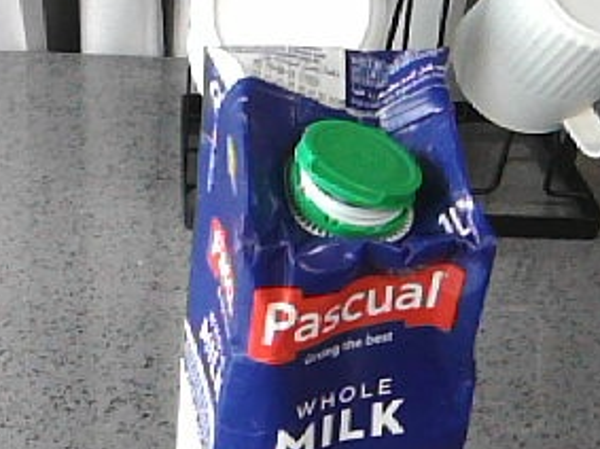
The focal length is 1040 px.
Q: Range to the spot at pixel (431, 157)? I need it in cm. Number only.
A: 25.9
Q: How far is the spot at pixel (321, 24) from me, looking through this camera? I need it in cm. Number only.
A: 46.8
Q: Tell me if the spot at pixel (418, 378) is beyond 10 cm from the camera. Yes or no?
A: Yes
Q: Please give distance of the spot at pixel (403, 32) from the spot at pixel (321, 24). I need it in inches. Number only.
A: 3.3
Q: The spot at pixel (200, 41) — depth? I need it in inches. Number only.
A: 18.5
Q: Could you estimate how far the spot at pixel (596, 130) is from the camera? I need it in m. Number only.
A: 0.548
